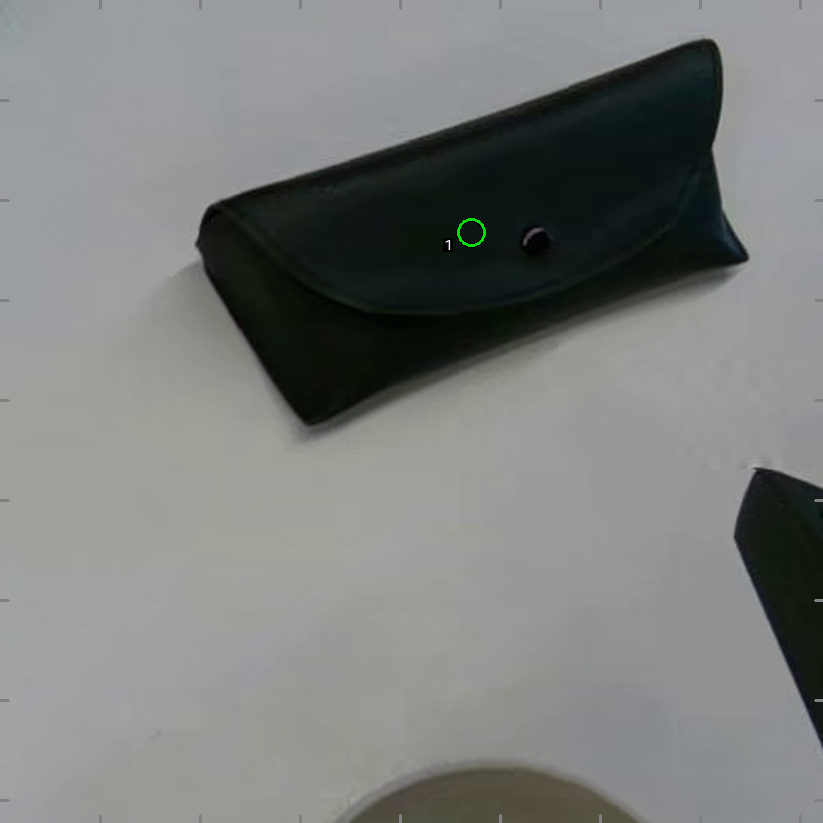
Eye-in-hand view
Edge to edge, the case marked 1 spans 66 mm.
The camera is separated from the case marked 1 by 328 mm.
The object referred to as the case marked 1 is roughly 160 mm long.
